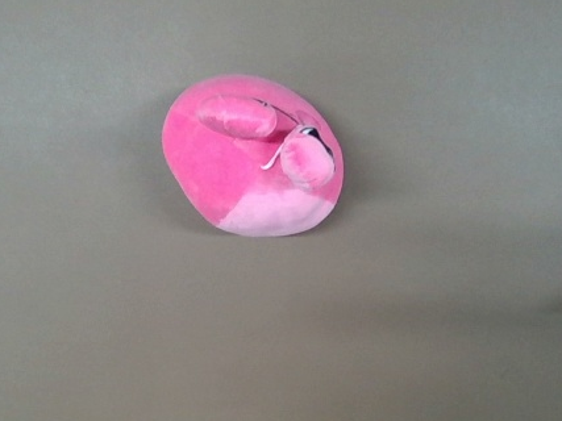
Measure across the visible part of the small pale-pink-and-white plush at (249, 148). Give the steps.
Actual size ≈ 16.6 cm
Opposite edges: (210, 79), (297, 232)
Apparent size = √((297 - 210)² + (232 - 79)²) = 176 px
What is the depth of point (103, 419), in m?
0.665
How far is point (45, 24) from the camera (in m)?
0.554
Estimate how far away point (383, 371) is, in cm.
62.0
